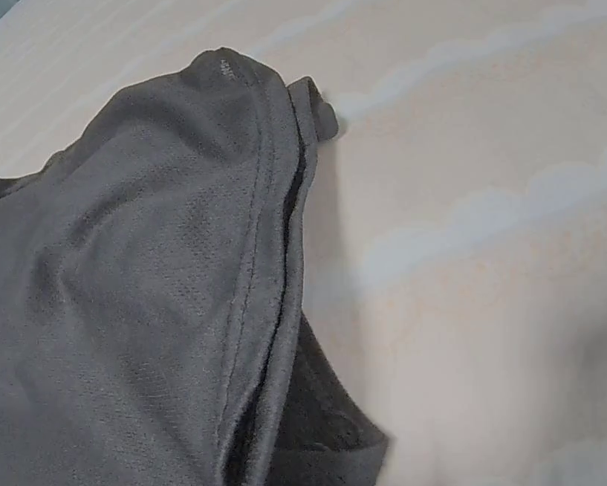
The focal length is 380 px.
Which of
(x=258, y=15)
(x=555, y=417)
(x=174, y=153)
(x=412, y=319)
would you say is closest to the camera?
(x=555, y=417)

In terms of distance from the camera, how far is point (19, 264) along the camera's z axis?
16.2 centimetres

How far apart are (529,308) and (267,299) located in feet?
0.244

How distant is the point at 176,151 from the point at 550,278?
143mm

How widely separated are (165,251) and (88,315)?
4.1 cm

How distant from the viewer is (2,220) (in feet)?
0.622

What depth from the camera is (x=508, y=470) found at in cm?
8.5

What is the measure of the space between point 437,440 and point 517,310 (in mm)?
42

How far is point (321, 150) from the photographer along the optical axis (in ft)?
0.512

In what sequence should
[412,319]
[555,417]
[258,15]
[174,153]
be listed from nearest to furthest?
[555,417] < [412,319] < [174,153] < [258,15]

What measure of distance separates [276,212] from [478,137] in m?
0.077

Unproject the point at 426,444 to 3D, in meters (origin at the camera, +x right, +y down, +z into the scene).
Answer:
(0.035, 0.052, 0.094)

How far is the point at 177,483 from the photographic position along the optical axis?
0.095 meters

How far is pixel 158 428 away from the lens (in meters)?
0.102

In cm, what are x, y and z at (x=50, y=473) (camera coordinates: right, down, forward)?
(-9.1, 8.5, 10.6)

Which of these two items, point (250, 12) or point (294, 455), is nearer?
point (294, 455)

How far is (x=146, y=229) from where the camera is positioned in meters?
0.139

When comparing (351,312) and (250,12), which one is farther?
(250,12)

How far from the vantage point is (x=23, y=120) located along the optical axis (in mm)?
323

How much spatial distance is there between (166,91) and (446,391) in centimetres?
16.5

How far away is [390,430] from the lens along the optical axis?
0.324 ft

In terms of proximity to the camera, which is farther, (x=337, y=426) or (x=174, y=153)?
(x=174, y=153)

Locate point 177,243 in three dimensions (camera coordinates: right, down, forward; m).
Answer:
(-0.045, 0.000, 0.133)
